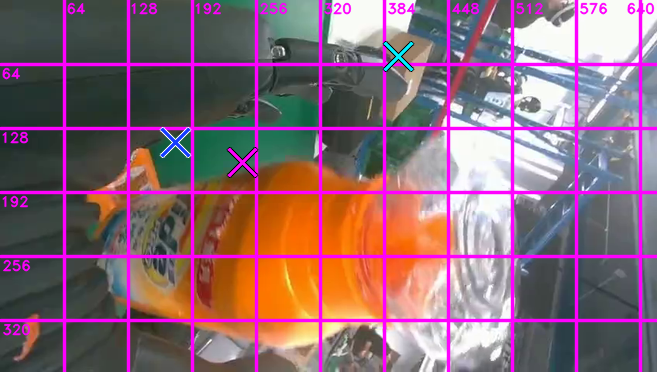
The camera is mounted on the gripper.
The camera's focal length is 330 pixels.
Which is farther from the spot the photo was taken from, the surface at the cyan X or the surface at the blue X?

surface at the cyan X

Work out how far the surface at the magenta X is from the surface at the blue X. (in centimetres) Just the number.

18.2

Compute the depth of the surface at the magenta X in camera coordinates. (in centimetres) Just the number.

69.2

